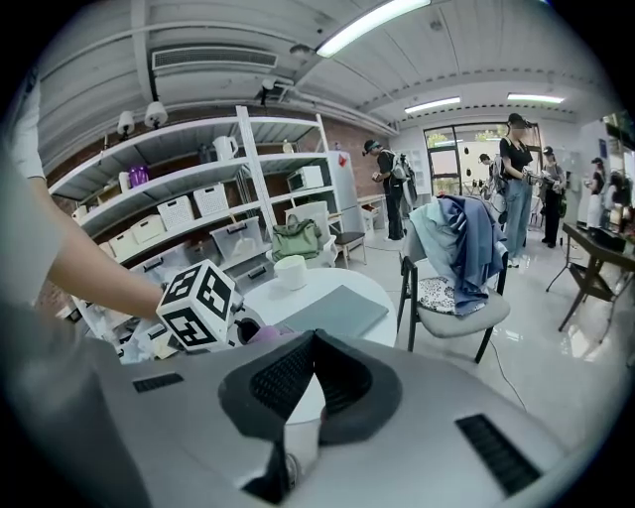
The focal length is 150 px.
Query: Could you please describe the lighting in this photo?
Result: Bright, with ceiling strip lights on.
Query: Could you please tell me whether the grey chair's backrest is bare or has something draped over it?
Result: The chair's backrest has blue clothes or fabric draped over it.
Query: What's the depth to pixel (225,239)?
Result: 1127 mm
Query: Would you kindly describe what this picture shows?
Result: A wide-angle view of a bright room shows a round white table, a chair hung with blue fabric, white shelves holding bins and other items, an arm beside a cube with black-and-white markers, and several people standing in the background.
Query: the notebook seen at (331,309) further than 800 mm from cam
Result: No
